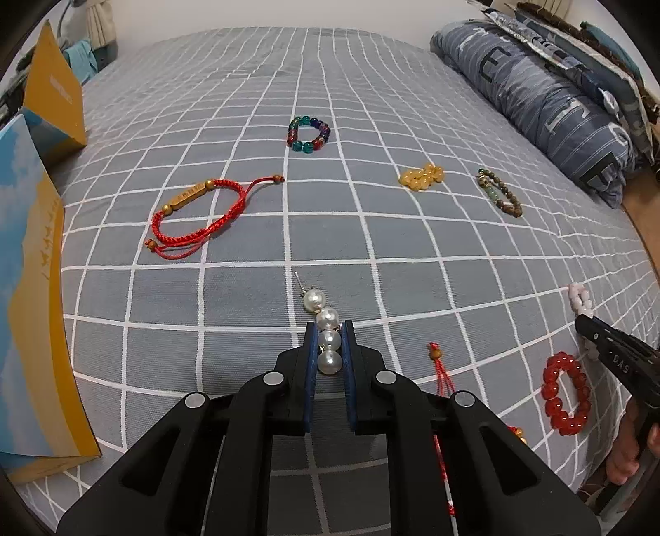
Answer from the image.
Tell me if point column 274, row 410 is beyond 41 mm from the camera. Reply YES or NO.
YES
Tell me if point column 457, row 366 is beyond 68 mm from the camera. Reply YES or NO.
YES
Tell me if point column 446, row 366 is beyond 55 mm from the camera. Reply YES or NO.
YES
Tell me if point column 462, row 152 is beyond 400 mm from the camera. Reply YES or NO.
NO
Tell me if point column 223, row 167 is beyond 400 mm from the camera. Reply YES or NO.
NO
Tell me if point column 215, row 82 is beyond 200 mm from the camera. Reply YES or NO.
YES
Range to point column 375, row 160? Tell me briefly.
The distance between the lens and point column 375, row 160 is 219 mm.
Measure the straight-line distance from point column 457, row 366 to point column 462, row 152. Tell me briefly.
Measured in 3D, the distance from point column 457, row 366 to point column 462, row 152 is 281 mm.
